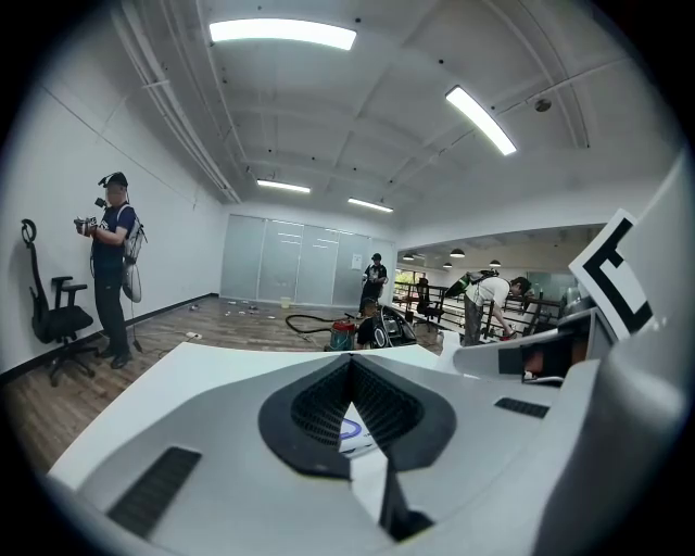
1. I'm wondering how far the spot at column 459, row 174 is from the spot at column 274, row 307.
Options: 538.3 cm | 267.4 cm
538.3 cm
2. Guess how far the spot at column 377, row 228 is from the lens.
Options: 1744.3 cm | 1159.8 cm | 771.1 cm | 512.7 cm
512.7 cm
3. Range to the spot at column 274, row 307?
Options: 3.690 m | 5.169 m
3.690 m
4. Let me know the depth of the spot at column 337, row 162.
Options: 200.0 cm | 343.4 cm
343.4 cm
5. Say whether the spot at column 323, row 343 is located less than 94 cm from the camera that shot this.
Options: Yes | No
No
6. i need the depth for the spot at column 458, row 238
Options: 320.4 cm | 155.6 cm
320.4 cm
